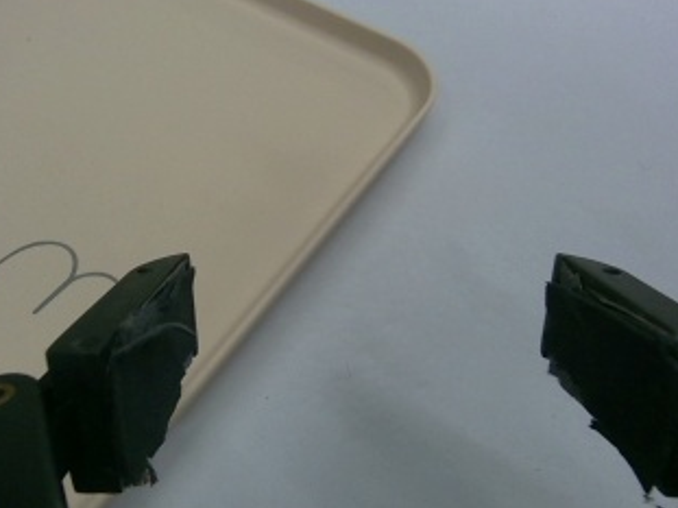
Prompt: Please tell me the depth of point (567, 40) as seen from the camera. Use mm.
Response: 253 mm.

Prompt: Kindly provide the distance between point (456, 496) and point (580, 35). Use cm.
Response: 24 cm or so.

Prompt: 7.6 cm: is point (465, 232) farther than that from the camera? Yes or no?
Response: Yes

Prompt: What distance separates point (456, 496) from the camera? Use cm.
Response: Roughly 14 cm.

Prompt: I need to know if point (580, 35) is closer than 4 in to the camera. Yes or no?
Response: No

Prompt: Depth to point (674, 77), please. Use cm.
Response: 24 cm or so.

